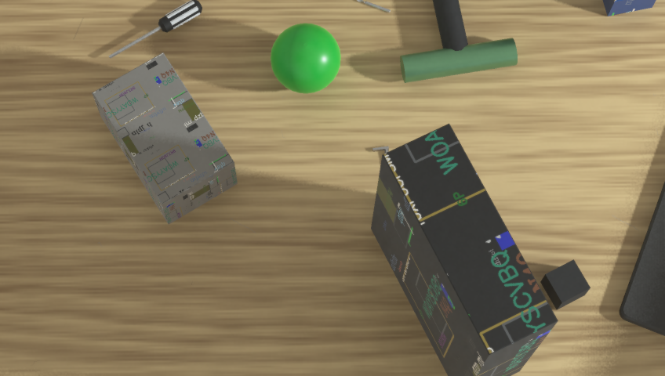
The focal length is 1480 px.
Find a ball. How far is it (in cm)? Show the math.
Pixel: (305, 58)
Edges: (280, 33), (330, 82)
Span in the image = √((330 - 280)² + (82 - 33)²) = 70 px
Physical span ≈ 6.5 cm
Depth = focal length · physical span / span in the image = 1480 · 6.5 / 70 = 137.4 cm
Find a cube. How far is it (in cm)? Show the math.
Pixel: (565, 284)
Edges: (556, 268), (574, 300)
Span in the image = √((574 - 556)² + (300 - 268)²) = 37 px
Physical span ≈ 3.3 cm
Depth = focal length · physical span / span in the image = 1480 · 3.3 / 37 = 132.0 cm
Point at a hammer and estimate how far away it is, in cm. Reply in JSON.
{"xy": [456, 50], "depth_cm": 142.1}
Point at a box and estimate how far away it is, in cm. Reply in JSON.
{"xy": [457, 259], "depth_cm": 115.9}
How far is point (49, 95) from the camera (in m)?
1.43
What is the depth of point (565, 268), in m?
1.35
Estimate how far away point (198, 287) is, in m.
1.37
